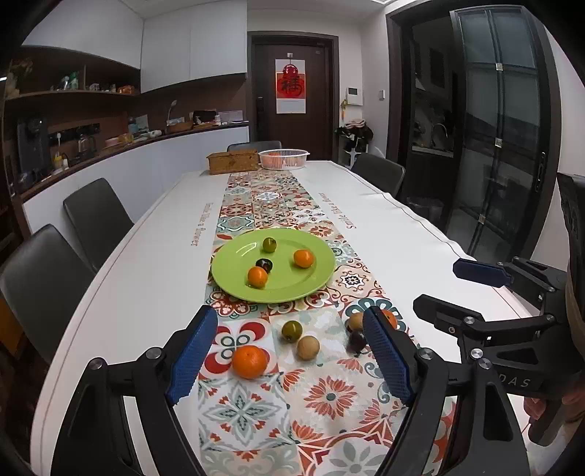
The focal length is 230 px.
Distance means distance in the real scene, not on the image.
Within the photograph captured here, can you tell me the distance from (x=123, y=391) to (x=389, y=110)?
88.20 inches

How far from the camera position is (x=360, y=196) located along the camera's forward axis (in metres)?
0.73

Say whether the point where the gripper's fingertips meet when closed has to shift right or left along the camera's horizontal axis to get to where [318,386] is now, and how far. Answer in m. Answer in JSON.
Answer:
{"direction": "right", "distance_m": 0.032}

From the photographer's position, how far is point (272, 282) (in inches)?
14.39

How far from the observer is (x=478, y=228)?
1.06m

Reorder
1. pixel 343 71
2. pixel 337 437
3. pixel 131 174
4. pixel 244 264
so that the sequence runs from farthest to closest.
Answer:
pixel 343 71
pixel 131 174
pixel 244 264
pixel 337 437

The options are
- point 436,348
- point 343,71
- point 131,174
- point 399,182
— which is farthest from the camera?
point 343,71

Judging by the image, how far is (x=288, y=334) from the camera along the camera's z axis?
0.26m

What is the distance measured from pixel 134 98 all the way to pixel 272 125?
5.067 ft

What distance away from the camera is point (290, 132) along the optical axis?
2.29 meters

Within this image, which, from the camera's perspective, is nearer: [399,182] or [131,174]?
[399,182]

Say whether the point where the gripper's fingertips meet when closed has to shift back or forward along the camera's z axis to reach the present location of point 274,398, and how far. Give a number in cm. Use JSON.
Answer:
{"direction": "forward", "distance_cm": 7.6}

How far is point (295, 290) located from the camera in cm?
33.4

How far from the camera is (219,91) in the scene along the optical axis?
1745 mm

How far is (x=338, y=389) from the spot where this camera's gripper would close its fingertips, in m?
0.16

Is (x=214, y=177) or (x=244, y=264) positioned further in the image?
(x=214, y=177)

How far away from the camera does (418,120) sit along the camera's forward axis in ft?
6.99

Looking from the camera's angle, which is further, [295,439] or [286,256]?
[286,256]

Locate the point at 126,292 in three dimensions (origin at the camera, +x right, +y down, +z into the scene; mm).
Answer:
(-311, 83, 340)

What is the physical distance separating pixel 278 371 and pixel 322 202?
53.9 cm

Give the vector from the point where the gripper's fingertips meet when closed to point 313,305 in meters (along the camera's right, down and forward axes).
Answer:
(0.035, 0.050, 0.196)

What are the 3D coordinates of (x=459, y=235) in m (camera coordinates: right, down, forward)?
(1.198, -0.094, 1.265)

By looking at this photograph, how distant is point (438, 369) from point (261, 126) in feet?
8.44

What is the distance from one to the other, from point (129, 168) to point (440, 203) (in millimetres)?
2950

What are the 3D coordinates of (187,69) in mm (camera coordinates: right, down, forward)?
(-898, -1567, 1341)

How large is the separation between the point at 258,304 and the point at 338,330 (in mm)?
123

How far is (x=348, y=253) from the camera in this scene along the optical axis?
443 millimetres
